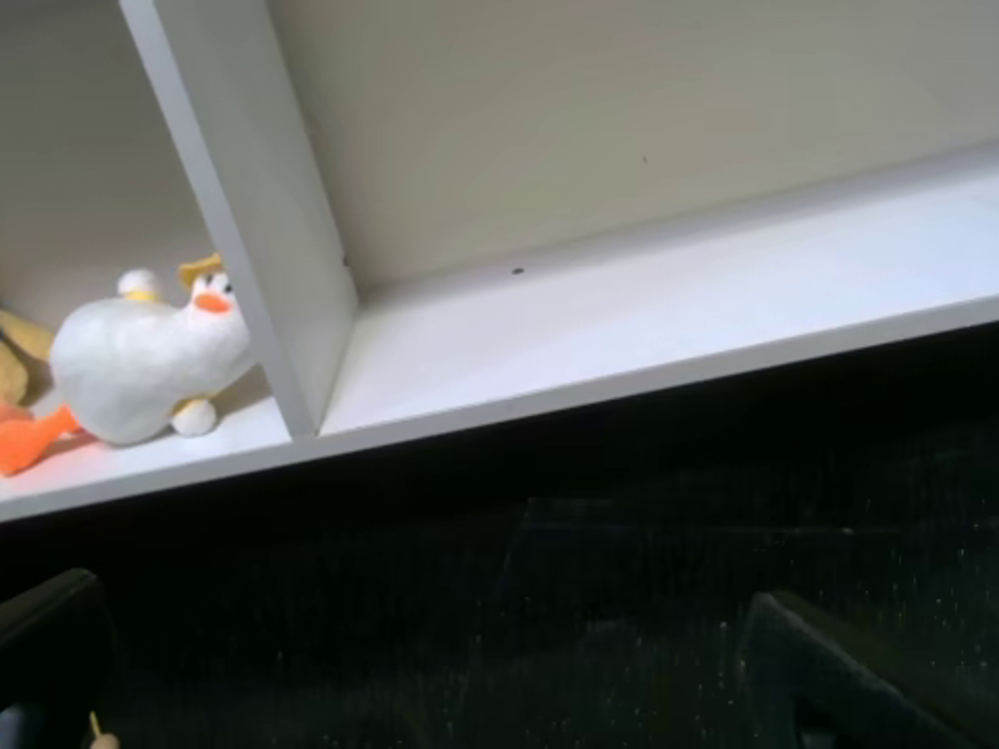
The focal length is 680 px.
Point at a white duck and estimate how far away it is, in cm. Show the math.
Pixel: (148, 356)
Edge pixels: (97, 302), (127, 444)
Size in the image = √((127 - 97)² + (444 - 302)²) = 145 px
True size ≈ 7.5 cm
Distance = focal length · true size / size in the image = 680 · 7.5 / 145 = 35.2 cm
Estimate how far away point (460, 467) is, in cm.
41.7
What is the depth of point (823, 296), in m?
0.325
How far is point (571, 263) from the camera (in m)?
0.440
